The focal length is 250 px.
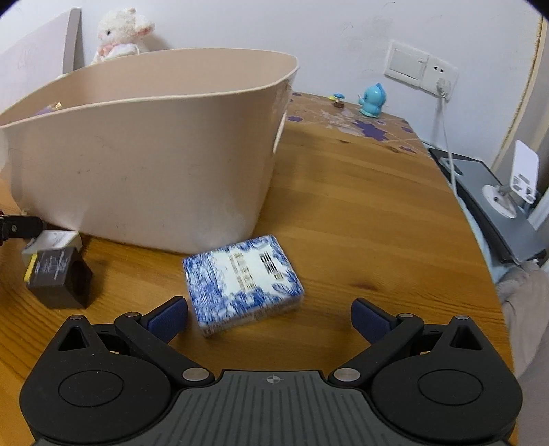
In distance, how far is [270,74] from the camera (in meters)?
0.228

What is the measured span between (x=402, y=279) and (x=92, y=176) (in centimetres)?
22.7

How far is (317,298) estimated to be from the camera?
0.169 meters

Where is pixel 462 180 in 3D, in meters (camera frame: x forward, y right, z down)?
(0.396, 0.378, -0.120)

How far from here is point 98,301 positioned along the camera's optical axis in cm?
14.6

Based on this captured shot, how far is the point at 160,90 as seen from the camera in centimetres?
25.5

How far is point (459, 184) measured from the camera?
0.395 m

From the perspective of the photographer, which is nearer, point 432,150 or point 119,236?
point 119,236

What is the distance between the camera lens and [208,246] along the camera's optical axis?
0.528 ft

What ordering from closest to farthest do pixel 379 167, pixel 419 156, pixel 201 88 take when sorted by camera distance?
pixel 201 88, pixel 379 167, pixel 419 156

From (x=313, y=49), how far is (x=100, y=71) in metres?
0.406

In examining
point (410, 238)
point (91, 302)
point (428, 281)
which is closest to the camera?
point (91, 302)

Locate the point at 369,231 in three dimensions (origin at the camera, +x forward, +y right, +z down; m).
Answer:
(0.218, 0.087, -0.009)

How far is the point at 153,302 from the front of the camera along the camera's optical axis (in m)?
0.153

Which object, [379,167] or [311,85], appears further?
[311,85]

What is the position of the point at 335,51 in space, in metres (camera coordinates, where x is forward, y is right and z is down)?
(0.413, 0.131, -0.394)

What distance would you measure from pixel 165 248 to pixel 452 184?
46.6 centimetres

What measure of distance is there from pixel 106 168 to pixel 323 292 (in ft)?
0.511

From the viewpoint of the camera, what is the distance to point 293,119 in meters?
0.372

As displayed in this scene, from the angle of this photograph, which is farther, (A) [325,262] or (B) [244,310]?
(A) [325,262]

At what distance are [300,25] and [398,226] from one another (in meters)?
0.456

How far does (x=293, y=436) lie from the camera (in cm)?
3.9

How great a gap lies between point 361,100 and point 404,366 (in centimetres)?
51.0
